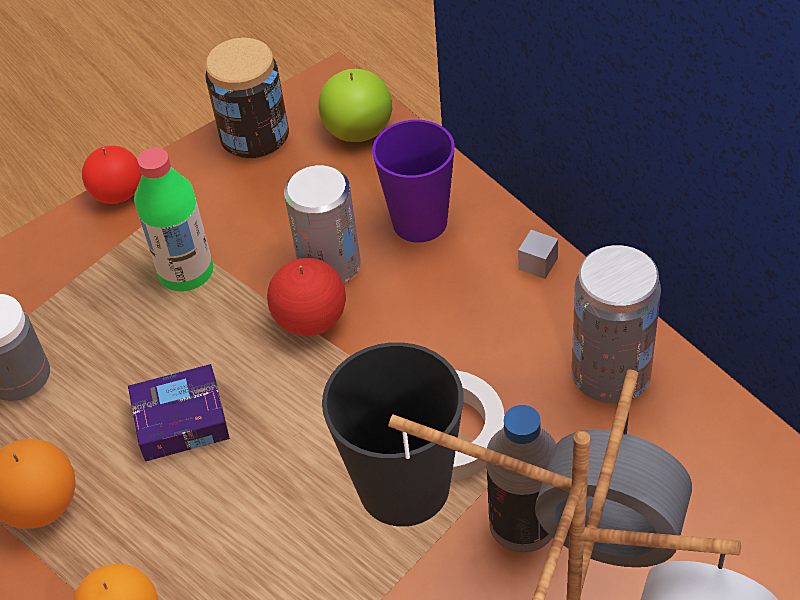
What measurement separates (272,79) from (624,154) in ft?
1.345

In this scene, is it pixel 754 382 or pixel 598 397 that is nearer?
pixel 598 397

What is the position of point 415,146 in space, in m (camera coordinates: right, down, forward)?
(0.016, -0.162, 1.456)

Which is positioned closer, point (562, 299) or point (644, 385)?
point (644, 385)

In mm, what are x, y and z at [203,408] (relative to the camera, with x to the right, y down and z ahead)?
(-188, 104, 1320)

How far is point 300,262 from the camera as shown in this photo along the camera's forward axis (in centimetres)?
137.5

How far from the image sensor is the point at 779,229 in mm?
1415

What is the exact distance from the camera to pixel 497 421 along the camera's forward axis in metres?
1.293

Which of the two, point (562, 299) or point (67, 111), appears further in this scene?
point (67, 111)

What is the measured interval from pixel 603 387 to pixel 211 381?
377 mm

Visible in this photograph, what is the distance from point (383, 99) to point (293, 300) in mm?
303

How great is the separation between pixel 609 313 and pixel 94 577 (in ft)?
1.645

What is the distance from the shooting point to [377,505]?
890 mm

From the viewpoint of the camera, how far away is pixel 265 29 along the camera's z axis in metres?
3.116

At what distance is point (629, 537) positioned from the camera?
0.804 m

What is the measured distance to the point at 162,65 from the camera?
3.062m

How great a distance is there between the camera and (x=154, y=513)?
1.284 metres

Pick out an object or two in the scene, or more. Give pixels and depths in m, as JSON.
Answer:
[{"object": "bottle", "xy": [515, 488], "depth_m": 1.150}, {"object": "cup", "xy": [416, 194], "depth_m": 1.406}]
